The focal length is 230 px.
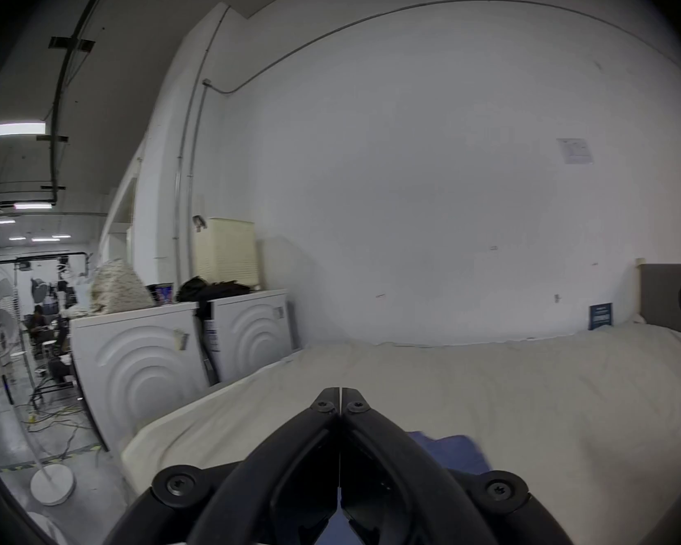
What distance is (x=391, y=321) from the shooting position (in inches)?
50.39

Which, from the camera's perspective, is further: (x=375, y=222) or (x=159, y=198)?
(x=159, y=198)

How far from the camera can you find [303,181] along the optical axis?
1542mm

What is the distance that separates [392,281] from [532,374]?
0.857 meters

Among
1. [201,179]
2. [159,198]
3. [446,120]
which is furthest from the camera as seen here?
[201,179]

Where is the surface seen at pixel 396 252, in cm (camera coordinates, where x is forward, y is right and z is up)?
(126.2, 30.8, 11.0)

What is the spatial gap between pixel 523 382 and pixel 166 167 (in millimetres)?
2598

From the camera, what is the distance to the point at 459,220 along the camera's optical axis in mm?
1097

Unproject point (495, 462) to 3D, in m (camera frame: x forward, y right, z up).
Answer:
(0.270, 0.291, -0.350)

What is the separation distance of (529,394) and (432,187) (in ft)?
3.503

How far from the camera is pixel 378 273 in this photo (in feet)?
4.303

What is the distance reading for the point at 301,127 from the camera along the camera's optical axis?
1.540 meters

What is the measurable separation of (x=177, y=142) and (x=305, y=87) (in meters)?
1.233

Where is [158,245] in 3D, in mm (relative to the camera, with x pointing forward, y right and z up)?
(1470, -1429, 234)

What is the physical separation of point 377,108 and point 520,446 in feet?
5.644

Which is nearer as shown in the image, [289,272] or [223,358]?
[223,358]

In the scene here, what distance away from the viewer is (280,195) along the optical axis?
64.70 inches

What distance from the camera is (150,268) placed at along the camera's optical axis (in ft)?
4.738

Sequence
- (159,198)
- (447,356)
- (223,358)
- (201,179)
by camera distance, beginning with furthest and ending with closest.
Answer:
(201,179), (159,198), (223,358), (447,356)

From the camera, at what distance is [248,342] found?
113.9 centimetres

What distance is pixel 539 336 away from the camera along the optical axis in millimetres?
887

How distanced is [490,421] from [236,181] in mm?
2276

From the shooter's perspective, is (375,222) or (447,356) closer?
(447,356)
